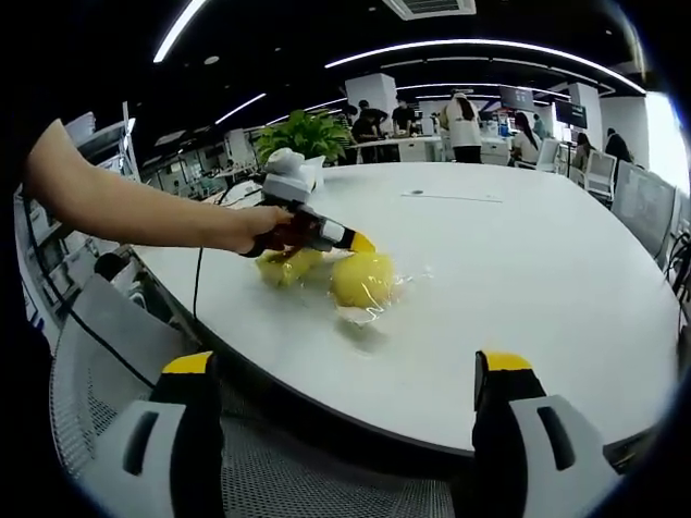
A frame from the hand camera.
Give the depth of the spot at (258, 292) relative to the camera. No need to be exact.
Maybe 34 cm.
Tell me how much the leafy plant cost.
Can't tell its price from a photo.
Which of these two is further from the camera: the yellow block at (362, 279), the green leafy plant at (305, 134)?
The green leafy plant sits farther back.
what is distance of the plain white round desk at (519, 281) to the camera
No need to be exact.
Roughly 25 cm from the viewpoint.
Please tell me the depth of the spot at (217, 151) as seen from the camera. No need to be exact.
Roughly 497 cm.
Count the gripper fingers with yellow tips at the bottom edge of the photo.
There are two yellow-tipped gripper fingers at the bottom edge.
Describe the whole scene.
In a busy open-plan office with a dark ceiling and bright strip lights, a bare arm reaches in from the left, holding a yellow-tipped handheld device over a large white table. Yellow items, at least one in clear plastic wrapping, lie on the table near the device. A leafy green plant, chairs and several people can be seen around and beyond the table.
